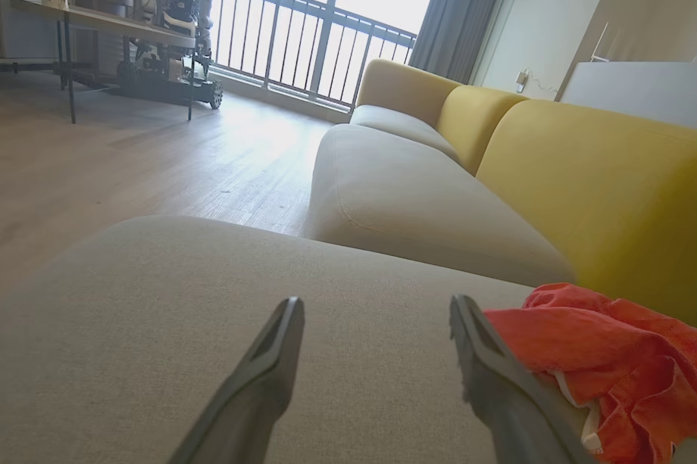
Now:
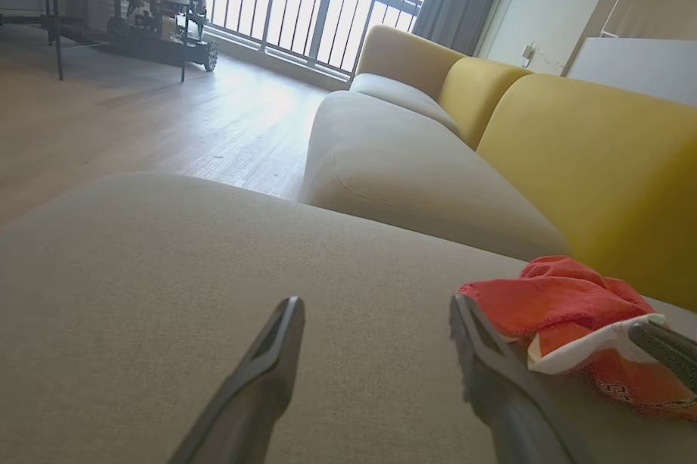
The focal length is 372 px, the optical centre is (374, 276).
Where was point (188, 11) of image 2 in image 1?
[193, 53]
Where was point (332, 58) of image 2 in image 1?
[332, 91]
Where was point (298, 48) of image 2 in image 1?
[300, 83]
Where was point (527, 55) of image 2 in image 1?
[521, 81]
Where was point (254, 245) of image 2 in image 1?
[265, 285]
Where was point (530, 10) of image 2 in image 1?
[522, 38]
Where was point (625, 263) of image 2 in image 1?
[630, 282]
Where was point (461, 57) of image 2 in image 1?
[456, 85]
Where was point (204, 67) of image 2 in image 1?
[210, 105]
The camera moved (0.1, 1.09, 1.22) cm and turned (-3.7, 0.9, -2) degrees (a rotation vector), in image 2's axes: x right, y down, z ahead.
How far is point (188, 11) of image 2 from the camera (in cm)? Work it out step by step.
Match in image 1: (193, 53)
Lens distortion: too large to triangulate
Depth ≈ 229.1 cm
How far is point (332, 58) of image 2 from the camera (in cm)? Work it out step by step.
Match in image 1: (332, 91)
Lens distortion: small
Without the rotation = (332, 91) rotated by (3.7, -0.9, 2) degrees = (332, 58)
Disparity in x = 332 - 332 = 0 px, too small to triangulate
Depth ≈ 366.6 cm
